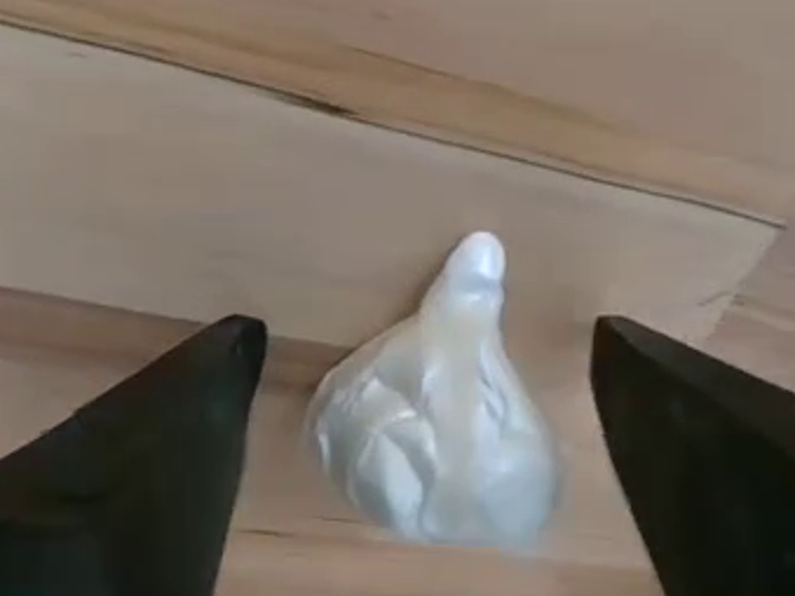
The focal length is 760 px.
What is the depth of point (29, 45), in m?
0.080
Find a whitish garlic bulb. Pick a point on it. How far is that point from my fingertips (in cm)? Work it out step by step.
Where the fingertips would meet: pixel (442, 351), depth ≈ 10.9 cm
Whitish garlic bulb: pixel (437, 418), depth ≈ 8.6 cm
Forward = object depth - fingertip depth = 8.6 - 10.9 = -2.3 cm
Right of the fingertips ≈ -0.3 cm
Down from the fingertips ≈ 0.4 cm
Total distance = √(forward² + right² + down²) = √((-2.3)² + (-0.3)² + 0.4²) = 2.4 cm
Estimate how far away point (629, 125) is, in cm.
9.1
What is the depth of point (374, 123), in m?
0.088
